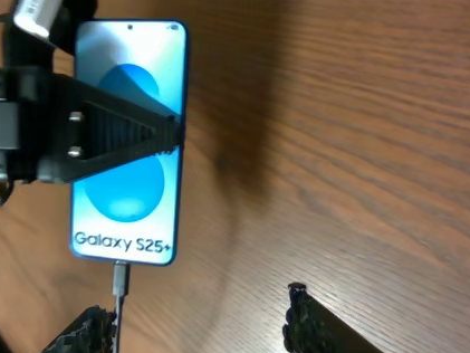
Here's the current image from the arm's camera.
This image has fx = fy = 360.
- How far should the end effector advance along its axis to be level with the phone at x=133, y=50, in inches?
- That'd be 6.9 in.
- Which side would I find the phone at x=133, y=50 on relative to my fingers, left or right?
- Looks like left.
